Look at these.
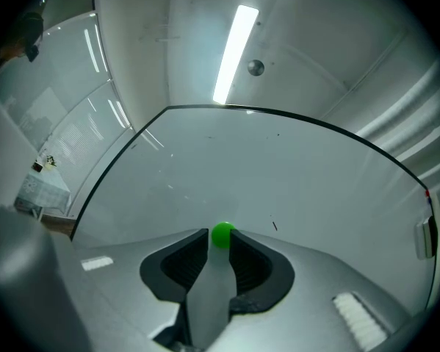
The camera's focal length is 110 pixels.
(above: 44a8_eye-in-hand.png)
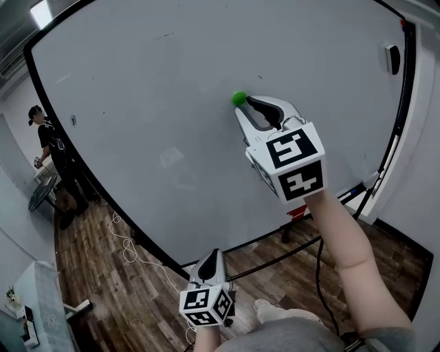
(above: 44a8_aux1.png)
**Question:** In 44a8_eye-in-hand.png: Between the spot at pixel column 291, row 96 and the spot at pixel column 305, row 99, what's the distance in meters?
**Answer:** 0.21 m.

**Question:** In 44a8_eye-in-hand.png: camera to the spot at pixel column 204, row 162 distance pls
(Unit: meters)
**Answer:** 0.19 m.

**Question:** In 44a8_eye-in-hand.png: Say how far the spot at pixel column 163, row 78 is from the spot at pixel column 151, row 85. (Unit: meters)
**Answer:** 0.39 m.

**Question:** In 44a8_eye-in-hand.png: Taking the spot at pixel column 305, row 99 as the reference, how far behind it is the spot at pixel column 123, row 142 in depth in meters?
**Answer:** 0.81 m.

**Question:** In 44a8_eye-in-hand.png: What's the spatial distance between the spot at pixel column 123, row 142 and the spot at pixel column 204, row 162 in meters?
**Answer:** 2.89 m.

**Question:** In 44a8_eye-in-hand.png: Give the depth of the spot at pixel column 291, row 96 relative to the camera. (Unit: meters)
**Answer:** 1.25 m.

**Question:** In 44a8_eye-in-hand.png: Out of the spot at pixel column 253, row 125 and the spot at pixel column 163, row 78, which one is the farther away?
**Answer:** The spot at pixel column 163, row 78.

